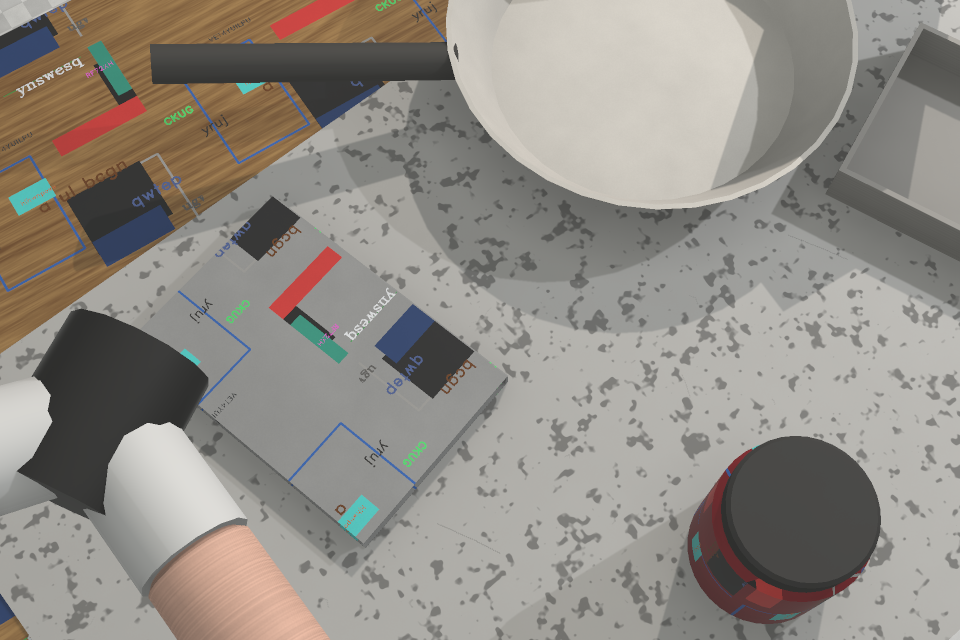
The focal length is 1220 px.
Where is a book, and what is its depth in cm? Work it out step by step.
Location: (325, 368)
Edges: (203, 266), (437, 462)
Size in the image = sqrt((437 - 203)^2 + (462 - 266)^2) = 305 px
Actual size: about 17.4 cm
Distance from the camera = focal length * actual size / size in the image = 1220 * 17.4 / 305 = 69.6 cm
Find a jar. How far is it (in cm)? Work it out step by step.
Location: (784, 530)
Edges: (739, 456), (825, 600)
Size in the image = sqrt((825 - 739)^2 + (600 - 456)^2) = 168 px
Actual size: about 7.6 cm
Distance from the camera = focal length * actual size / size in the image = 1220 * 7.6 / 168 = 55.2 cm
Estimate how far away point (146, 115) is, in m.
0.739
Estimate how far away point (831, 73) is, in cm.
71.6
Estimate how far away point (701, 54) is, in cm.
75.2
